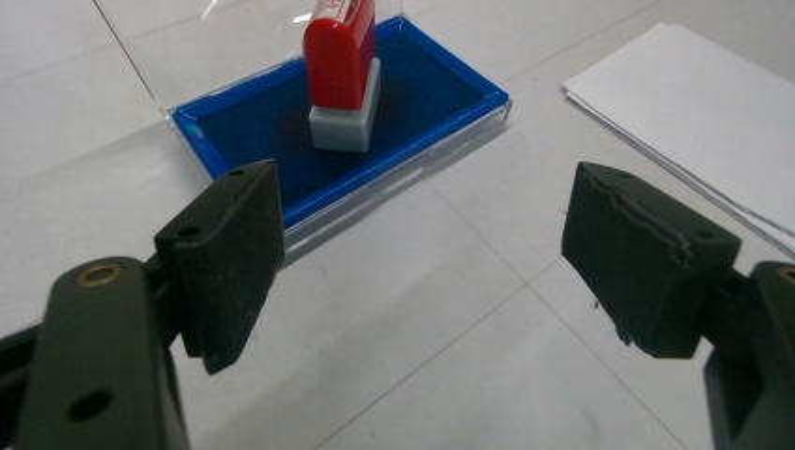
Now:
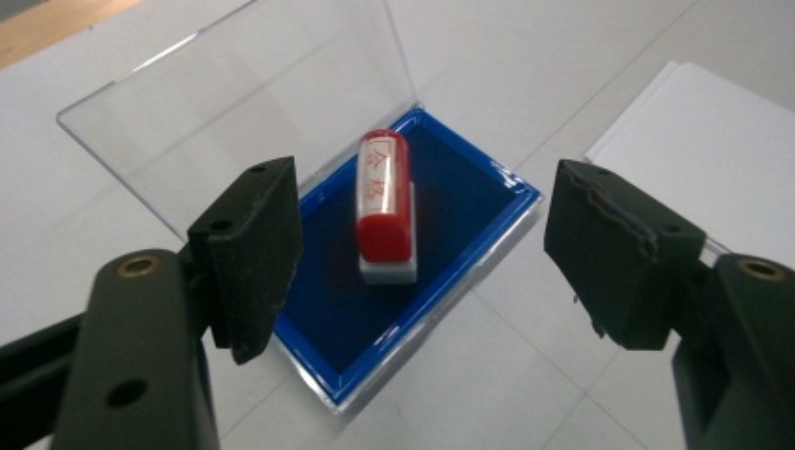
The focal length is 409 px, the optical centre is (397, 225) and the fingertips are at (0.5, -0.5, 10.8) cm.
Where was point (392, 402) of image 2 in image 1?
[319, 264]
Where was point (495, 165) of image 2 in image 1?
[469, 71]
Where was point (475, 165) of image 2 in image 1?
[449, 69]
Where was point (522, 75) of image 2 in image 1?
[512, 18]
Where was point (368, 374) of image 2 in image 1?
[293, 225]
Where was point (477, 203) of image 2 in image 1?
[444, 98]
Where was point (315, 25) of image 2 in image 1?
out of view
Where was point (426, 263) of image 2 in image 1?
[380, 138]
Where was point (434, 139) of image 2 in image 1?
[413, 45]
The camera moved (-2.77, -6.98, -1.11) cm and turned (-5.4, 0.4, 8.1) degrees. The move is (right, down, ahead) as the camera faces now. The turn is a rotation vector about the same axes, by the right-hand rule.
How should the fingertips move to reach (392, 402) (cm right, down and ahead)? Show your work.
Same point in image 1: (319, 264)
Lens distortion: small
Without the rotation = (319, 264) rotated by (5.4, -0.4, -8.1) degrees = (320, 236)
Parallax in y = 236 − 402 = -166 px
Pixels from centre = 236 − 225 = 11 px
Depth = (focal length × move down − pixels from centre × move ahead) / parallax = (409 × (-6.98) − 11 × (-1.11)) / (-166) = (-2854.82 − (-12.21)) / (-166) = -2842.61 / (-166) = 17.1 cm
Right of the camera = (x − centre x) × depth / focal length = (392 − 397) × 17.1 / 409 = -0.2 cm
Down from the camera = (y − centre y) × depth / focal length = (402 − 225) × 17.1 / 409 = 7.4 cm
From the fingertips = (right, down, depth) − fingertips = (-0.2, 7.4, 17.1) − (0.5, -0.5, 10.8) = (-0.7, 7.9, 6.3) cm
Is that point where the fingertips would close? no
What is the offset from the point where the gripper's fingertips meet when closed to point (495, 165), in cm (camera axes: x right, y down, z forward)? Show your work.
Same point in image 1: (469, 71)
Lens distortion: small
Without the rotation = (469, 71) rotated by (5.4, -0.4, -8.1) degrees = (443, 17)
Parallax in y = 17 − 165 = -148 px
Pixels from centre = 17 − 225 = -208 px
Depth = (focal length × move down − pixels from centre × move ahead) / parallax = (409 × (-6.98) − (-208) × (-1.11)) / (-148) = (-2854.82 − 230.88) / (-148) = -3085.7 / (-148) = 20.8 cm
Right of the camera = (x − centre x) × depth / focal length = (495 − 397) × 20.8 / 409 = 5.0 cm
Down from the camera = (y − centre y) × depth / focal length = (165 − 225) × 20.8 / 409 = -3.1 cm
From the fingertips = (right, down, depth) − fingertips = (5.0, -3.1, 20.8) − (0.5, -0.5, 10.8) = (4.5, -2.6, 10.0) cm
Is that point where the fingertips would close? no
